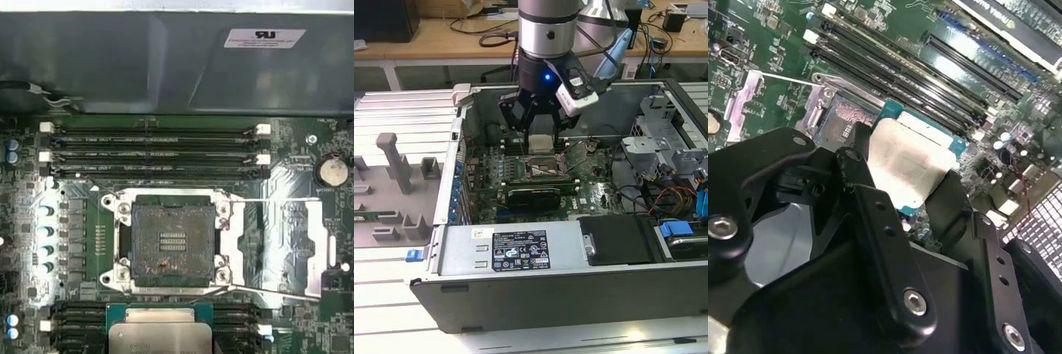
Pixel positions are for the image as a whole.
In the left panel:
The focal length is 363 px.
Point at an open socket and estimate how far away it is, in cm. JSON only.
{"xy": [170, 240], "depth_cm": 25.7}
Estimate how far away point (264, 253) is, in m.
0.260
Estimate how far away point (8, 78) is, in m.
0.204
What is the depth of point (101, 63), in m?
0.178
